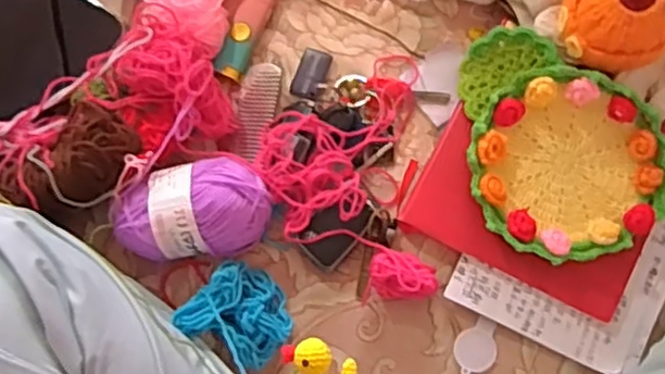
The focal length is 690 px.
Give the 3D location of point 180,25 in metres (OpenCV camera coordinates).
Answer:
(-0.119, -0.126, 0.555)

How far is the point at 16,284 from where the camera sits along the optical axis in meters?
0.42

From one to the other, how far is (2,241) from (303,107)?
0.808 feet

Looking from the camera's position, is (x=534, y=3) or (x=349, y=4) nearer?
(x=534, y=3)

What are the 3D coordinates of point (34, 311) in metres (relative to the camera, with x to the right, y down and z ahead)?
(-0.180, 0.075, 0.424)

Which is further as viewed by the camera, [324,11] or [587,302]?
[324,11]

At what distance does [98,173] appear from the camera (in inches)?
19.86

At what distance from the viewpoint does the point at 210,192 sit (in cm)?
50.1

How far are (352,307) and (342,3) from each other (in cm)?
25.2

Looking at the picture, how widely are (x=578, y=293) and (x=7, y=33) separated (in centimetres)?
50.8

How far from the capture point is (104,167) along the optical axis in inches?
19.80

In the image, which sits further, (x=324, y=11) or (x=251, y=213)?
(x=324, y=11)

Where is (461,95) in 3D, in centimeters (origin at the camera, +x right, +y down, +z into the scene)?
(10.2, -7.3, 54.9)

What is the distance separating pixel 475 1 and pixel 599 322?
0.28 m

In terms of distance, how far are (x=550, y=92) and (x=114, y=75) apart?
1.079 ft

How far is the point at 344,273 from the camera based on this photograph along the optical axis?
546 millimetres

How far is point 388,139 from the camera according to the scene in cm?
55.6

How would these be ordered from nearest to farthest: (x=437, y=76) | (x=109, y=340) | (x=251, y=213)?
(x=109, y=340), (x=251, y=213), (x=437, y=76)

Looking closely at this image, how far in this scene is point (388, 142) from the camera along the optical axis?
1.835 ft

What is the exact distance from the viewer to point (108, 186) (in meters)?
0.51

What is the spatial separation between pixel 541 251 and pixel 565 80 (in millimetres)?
129

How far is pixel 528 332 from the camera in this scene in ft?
1.71

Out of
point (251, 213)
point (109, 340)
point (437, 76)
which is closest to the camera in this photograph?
point (109, 340)
